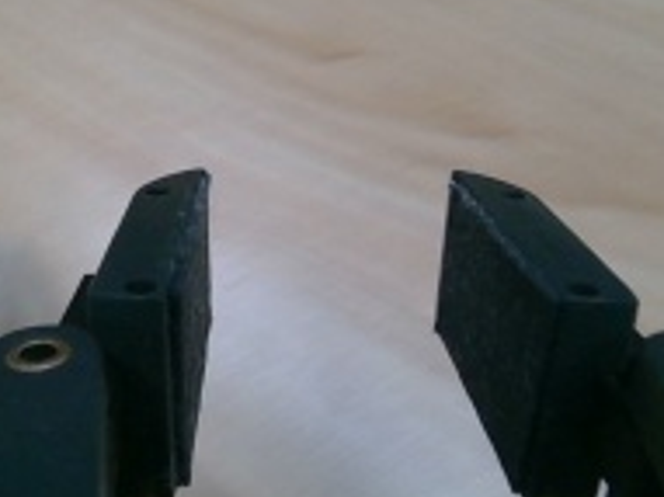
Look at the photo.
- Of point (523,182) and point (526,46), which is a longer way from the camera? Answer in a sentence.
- Of the pair point (523,182) and point (526,46), the one farther out is point (526,46).
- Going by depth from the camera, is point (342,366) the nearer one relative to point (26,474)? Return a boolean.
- false
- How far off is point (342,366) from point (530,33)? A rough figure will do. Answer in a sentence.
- From point (530,33) to point (342,366) it is 5 inches.
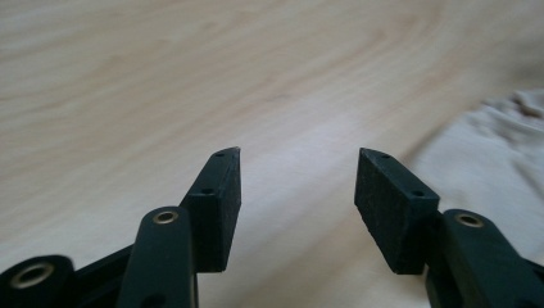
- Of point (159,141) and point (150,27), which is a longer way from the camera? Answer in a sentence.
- Of the pair point (159,141) and point (150,27), the one farther out is point (150,27).
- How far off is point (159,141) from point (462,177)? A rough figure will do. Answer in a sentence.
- From point (462,177) to point (159,141) it is 8 inches.
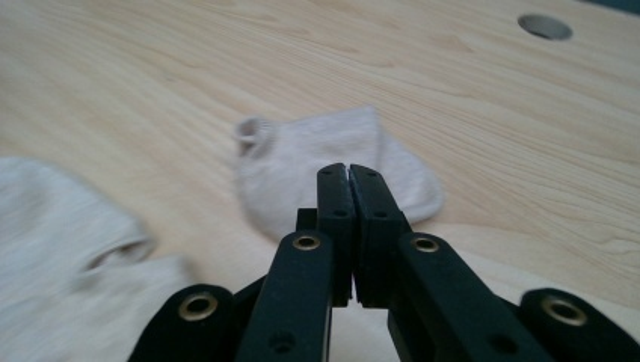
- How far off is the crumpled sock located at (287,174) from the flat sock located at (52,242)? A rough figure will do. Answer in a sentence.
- From the flat sock located at (52,242) to the crumpled sock located at (287,174) it is 5 inches.
